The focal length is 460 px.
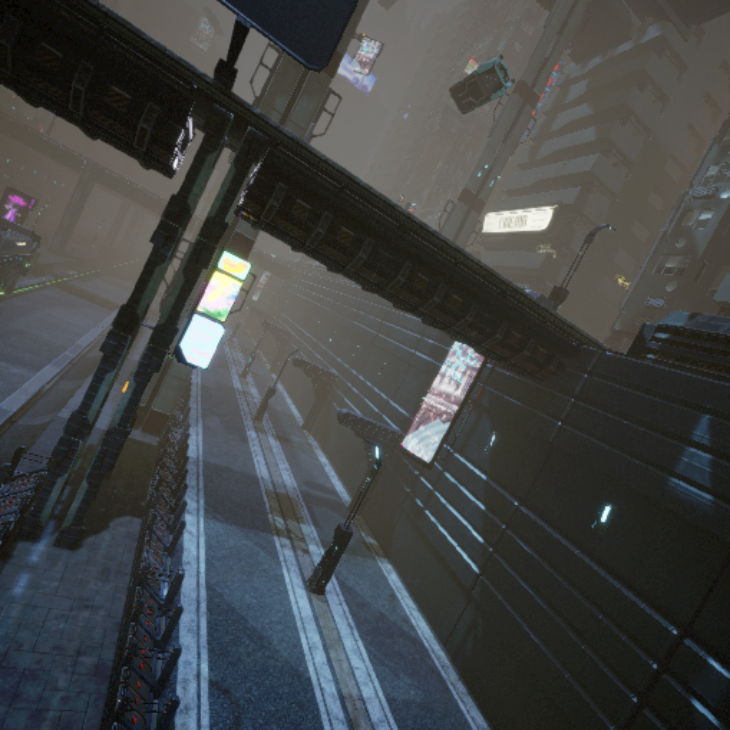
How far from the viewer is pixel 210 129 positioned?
37.0ft

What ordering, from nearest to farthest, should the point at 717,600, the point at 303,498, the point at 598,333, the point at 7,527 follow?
the point at 717,600
the point at 7,527
the point at 303,498
the point at 598,333

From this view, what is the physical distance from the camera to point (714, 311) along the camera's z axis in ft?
82.7

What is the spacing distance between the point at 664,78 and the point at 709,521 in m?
42.4

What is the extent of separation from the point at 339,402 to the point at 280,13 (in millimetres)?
25746

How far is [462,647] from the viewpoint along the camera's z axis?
15503 millimetres

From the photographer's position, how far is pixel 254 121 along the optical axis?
36.8 ft

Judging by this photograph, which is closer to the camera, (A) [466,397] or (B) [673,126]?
(A) [466,397]

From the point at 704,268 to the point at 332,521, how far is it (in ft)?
83.6

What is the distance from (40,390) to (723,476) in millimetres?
27331

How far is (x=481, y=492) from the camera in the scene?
57.1ft

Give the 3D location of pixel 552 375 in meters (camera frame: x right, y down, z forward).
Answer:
(6.90, 0.39, 16.54)

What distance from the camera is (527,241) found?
42786mm

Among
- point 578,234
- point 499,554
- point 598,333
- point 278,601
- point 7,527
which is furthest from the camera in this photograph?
point 598,333

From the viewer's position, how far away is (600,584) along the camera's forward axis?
12211 mm

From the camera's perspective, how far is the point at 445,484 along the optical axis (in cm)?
1942

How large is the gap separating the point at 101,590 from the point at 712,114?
56.3 meters

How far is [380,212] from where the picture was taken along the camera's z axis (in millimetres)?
12622

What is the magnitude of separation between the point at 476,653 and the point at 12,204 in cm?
4887

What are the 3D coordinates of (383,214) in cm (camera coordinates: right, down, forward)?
(57, -435, 1344)

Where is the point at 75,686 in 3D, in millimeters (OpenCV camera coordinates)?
(-5727, 6386, 9168)

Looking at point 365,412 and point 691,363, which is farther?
point 365,412
